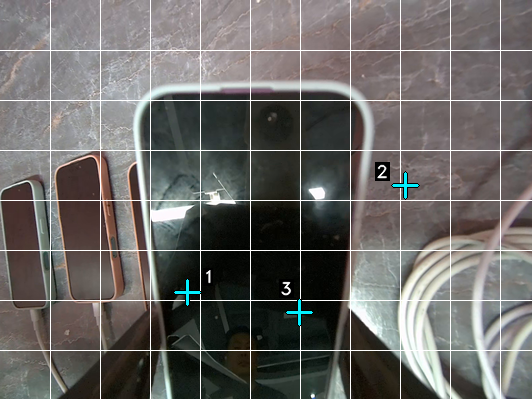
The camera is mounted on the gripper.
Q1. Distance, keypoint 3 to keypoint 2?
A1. 0.13 meters

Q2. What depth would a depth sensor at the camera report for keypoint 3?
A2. 0.09 meters

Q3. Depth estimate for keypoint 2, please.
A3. 0.17 meters

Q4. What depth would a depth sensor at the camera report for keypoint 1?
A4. 0.09 meters

